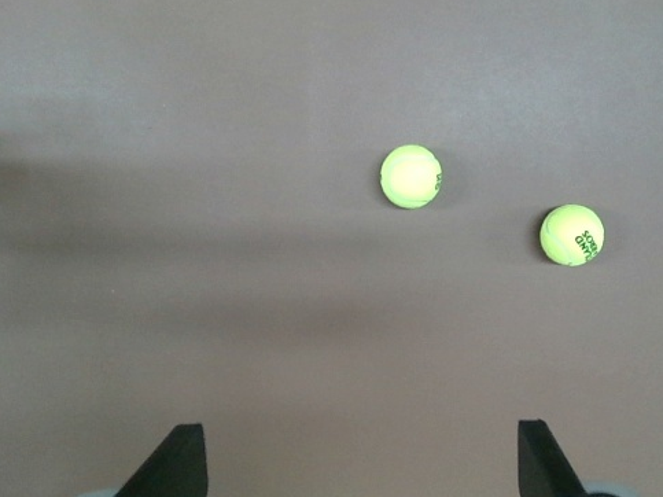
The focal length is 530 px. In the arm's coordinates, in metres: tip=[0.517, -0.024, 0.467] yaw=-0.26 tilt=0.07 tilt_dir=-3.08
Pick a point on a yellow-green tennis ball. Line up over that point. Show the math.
Yellow-green tennis ball: at (411, 169)
Where the gripper would land: (409, 233)
Error right in the image ≈ 0.004 m
Error up in the image ≈ 0.075 m
Image right, in the arm's axes = (cos(yaw), sin(yaw)) = (cos(-0.26), sin(-0.26)) = (0.966, -0.257)
Image up, in the arm's axes = (-sin(yaw), cos(yaw)) = (0.257, 0.966)
Move = error right · image right + error up · image up = 0.004 · (0.966, -0.257) + 0.075 · (0.257, 0.966) = (0.023, 0.071) m
New position = tip + move = (0.517, -0.024) + (0.023, 0.071) = (0.540, 0.047) m
Length of the move = √(0.023² + 0.071²) = 0.075 m
Lined up before moving (within 0.02 m)? 0.075 ≥ 0.02, so no
